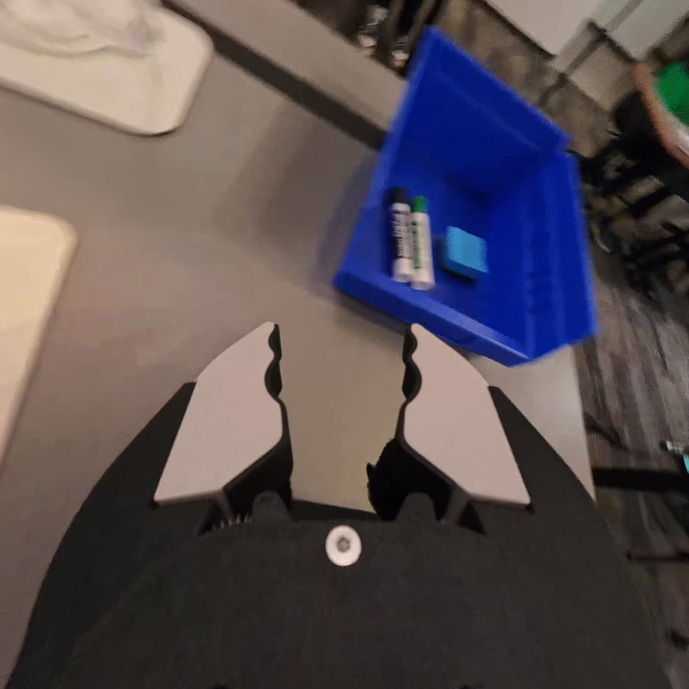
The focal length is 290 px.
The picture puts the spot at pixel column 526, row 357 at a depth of 26.8 cm.
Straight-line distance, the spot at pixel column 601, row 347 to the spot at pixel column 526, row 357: 214.5 cm.
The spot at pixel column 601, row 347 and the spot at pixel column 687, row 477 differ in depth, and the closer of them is the spot at pixel column 687, row 477.
